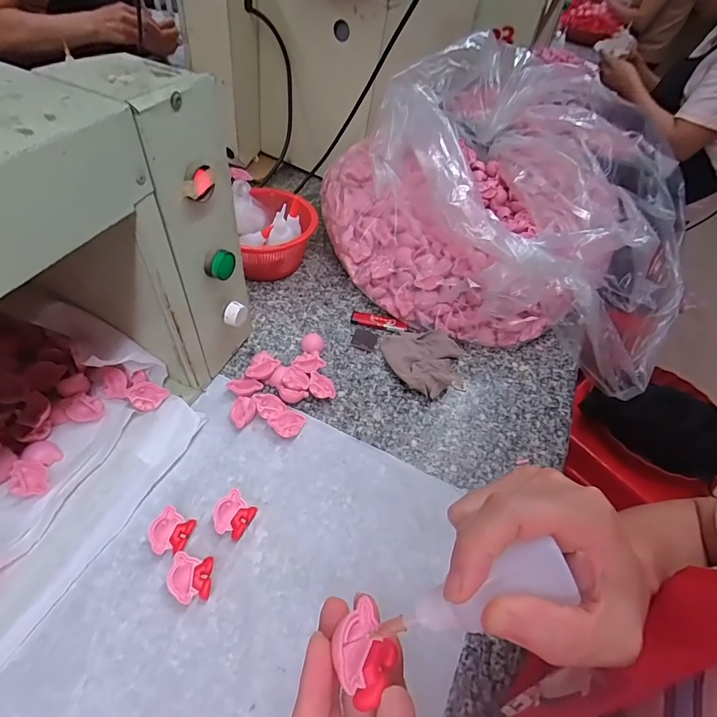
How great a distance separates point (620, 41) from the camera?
1.147 metres

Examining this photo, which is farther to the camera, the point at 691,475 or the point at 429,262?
the point at 691,475

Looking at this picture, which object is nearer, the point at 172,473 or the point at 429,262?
the point at 172,473

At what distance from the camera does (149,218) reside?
1.007 ft

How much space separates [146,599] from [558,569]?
32.1 cm

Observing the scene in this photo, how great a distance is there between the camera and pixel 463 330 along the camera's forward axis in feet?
1.772

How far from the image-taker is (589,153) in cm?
69.3

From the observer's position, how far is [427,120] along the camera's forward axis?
1.740ft

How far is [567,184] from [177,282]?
2.054 ft

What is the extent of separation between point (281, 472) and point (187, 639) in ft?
0.492

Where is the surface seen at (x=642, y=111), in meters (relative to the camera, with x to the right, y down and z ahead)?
(0.640, -0.556, 0.953)

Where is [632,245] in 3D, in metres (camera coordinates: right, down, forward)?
(0.357, -0.147, 0.552)

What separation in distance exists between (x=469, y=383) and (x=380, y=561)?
0.237 meters

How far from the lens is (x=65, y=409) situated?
1.343 feet

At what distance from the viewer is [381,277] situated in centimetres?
55.6

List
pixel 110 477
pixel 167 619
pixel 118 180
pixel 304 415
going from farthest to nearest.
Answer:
1. pixel 304 415
2. pixel 110 477
3. pixel 167 619
4. pixel 118 180

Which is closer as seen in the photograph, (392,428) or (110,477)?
(110,477)

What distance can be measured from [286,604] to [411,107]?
548mm

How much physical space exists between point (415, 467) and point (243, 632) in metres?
0.209

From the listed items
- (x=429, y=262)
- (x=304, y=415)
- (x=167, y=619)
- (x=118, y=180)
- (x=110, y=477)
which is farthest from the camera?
(x=429, y=262)

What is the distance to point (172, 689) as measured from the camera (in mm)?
305

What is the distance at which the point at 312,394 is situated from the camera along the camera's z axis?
47.1 cm

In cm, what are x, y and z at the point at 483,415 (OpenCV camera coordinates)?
(14.5, 6.6, 48.9)
